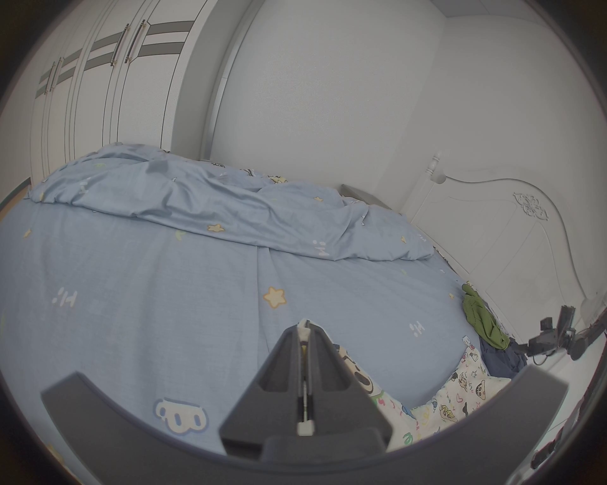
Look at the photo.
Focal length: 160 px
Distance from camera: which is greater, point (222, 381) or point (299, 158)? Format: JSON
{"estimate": "point (299, 158)"}
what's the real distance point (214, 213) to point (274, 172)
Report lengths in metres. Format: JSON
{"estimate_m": 1.072}
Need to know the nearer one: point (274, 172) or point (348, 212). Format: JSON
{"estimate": "point (348, 212)"}
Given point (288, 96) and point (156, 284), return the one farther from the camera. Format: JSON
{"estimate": "point (288, 96)"}
